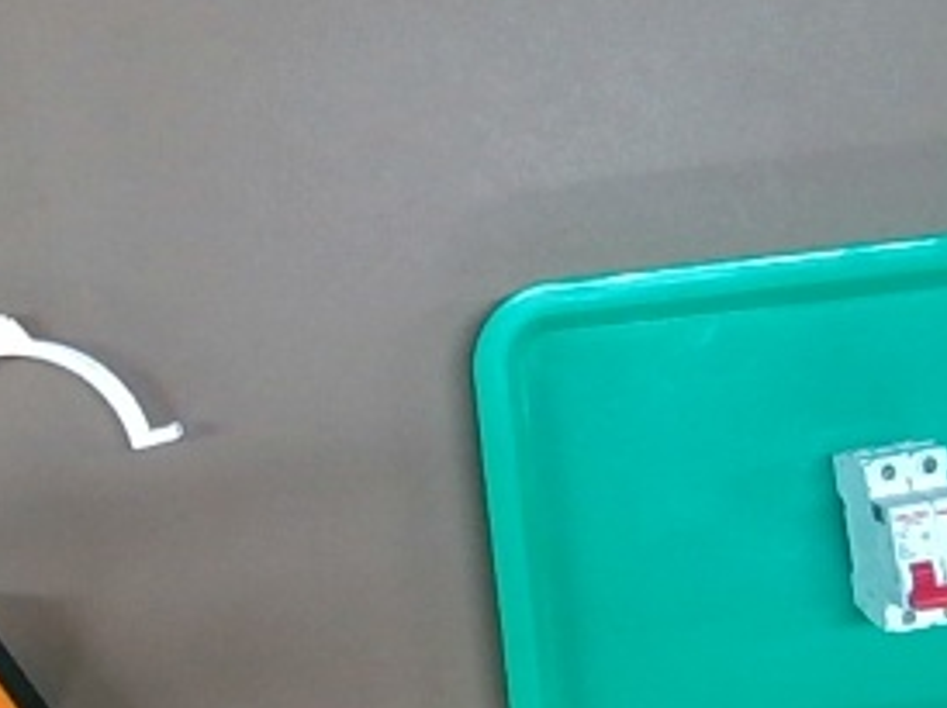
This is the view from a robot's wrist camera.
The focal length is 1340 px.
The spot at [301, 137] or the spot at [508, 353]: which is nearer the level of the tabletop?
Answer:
spot at [301, 137]
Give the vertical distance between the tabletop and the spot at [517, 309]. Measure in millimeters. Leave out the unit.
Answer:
24
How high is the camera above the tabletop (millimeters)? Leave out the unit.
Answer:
609
